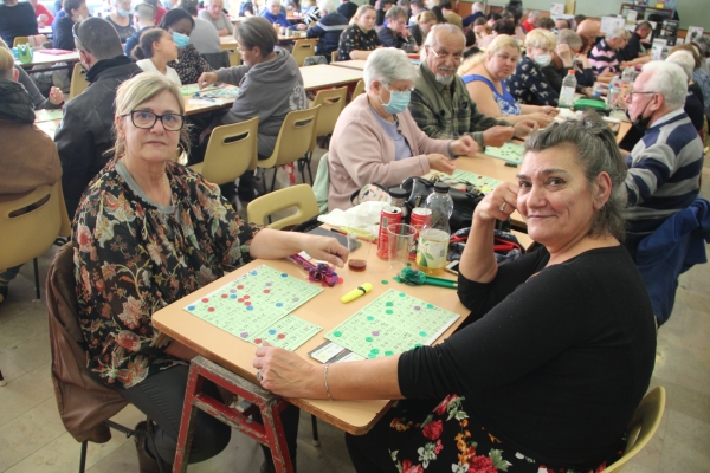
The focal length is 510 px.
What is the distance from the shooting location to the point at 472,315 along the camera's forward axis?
160 cm

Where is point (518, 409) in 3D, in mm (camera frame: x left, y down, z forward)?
(-386, 408, 1212)

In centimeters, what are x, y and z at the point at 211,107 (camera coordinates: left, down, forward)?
(105, -94, 375)

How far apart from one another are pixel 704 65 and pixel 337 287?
21.0 feet

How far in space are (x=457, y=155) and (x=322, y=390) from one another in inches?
82.6

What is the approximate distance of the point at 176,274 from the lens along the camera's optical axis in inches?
64.4

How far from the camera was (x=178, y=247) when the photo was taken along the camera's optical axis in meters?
1.68

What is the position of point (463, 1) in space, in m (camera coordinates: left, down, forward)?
(-2.73, -5.93, 12.99)

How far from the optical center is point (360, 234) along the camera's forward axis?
6.35ft

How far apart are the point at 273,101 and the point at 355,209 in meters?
2.15

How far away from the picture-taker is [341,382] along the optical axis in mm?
1194

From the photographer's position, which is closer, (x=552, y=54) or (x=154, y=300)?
(x=154, y=300)

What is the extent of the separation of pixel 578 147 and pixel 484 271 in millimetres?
458

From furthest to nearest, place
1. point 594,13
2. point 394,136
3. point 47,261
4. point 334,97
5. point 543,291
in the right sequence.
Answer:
1. point 594,13
2. point 334,97
3. point 47,261
4. point 394,136
5. point 543,291

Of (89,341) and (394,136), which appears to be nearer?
(89,341)

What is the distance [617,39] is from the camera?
23.0 ft

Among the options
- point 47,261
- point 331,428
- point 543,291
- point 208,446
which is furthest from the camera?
point 47,261

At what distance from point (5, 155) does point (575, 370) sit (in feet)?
8.02

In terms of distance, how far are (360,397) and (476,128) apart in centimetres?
279

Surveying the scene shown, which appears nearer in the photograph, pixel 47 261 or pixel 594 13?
pixel 47 261

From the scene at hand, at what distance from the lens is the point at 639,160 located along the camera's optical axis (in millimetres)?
2627

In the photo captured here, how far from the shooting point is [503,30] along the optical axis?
21.1 feet

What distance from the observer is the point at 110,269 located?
145cm
